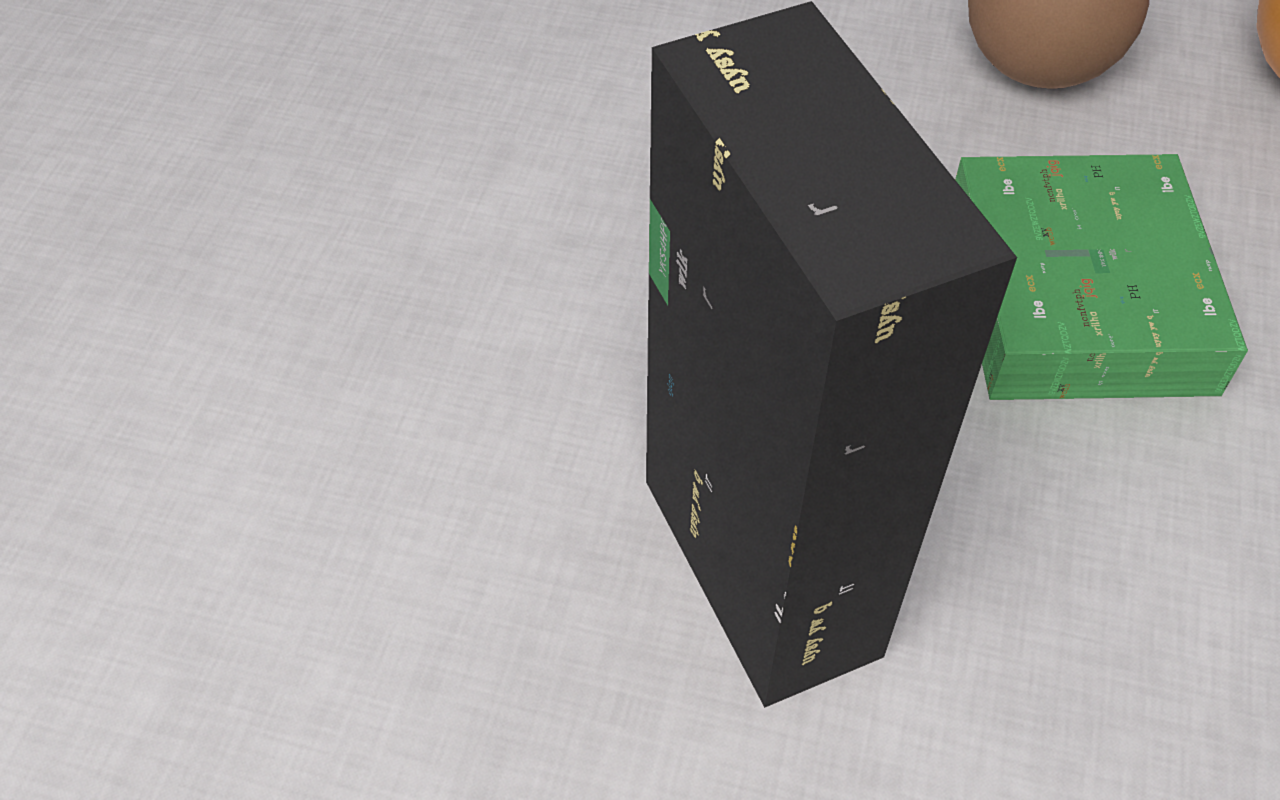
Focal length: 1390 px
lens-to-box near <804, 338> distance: 27 centimeters
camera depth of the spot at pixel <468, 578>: 42 centimeters
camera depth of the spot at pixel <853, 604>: 36 centimeters
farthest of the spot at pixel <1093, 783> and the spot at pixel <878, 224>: the spot at pixel <1093, 783>
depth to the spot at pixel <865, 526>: 33 centimeters
